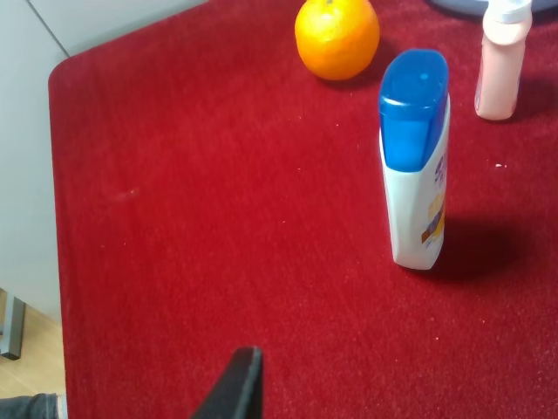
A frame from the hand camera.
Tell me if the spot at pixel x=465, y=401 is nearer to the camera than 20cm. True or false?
False.
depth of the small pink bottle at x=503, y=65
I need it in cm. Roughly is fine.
It's roughly 37cm from the lens.
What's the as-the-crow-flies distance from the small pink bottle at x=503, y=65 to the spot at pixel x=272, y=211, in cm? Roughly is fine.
Roughly 19cm in a straight line.
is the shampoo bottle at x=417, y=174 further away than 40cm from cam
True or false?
False.
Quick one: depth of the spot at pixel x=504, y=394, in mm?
The depth is 310mm.
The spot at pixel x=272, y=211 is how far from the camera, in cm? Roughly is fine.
The camera is 41cm from the spot at pixel x=272, y=211.
